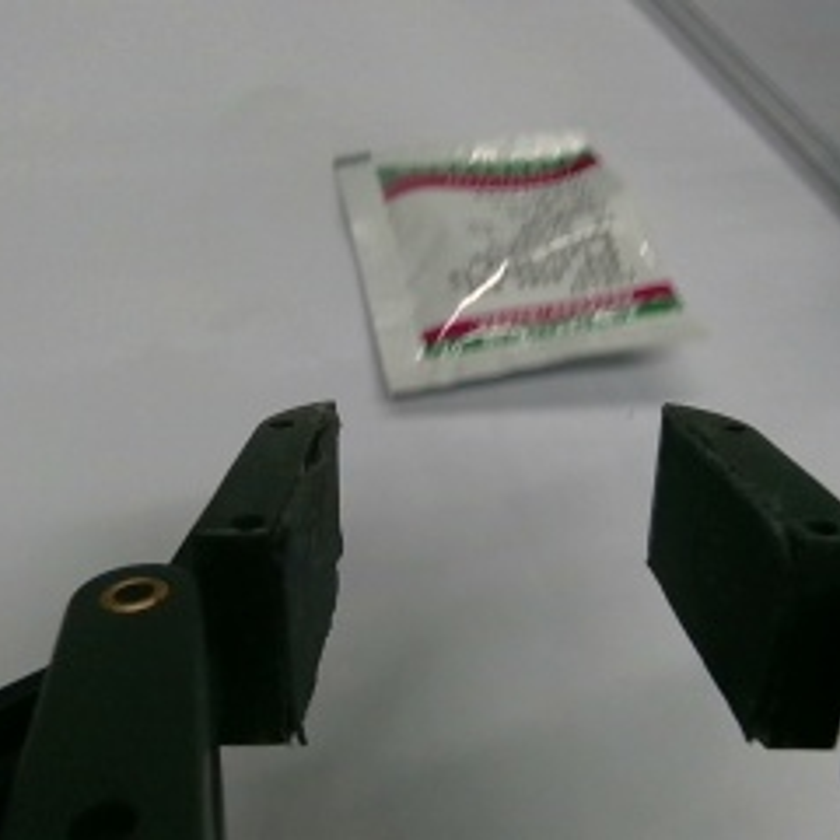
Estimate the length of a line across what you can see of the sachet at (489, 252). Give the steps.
True size ≈ 7.3 cm
Opposite edges: (360, 278), (642, 223)
Apparent size = sqrt((642 - 360)^2 + (278 - 223)^2) = 287 px
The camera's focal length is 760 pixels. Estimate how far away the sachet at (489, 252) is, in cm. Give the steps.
Distance from the camera = focal length * true size / apparent size = 760 * 7.3 / 287 = 19.3 cm
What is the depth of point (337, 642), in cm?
12.9
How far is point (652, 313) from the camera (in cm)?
17.5
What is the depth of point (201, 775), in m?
0.048
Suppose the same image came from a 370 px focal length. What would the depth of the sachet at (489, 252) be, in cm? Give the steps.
Distance from the camera = focal length * true size / apparent size = 370 * 7.3 / 287 = 9.4 cm
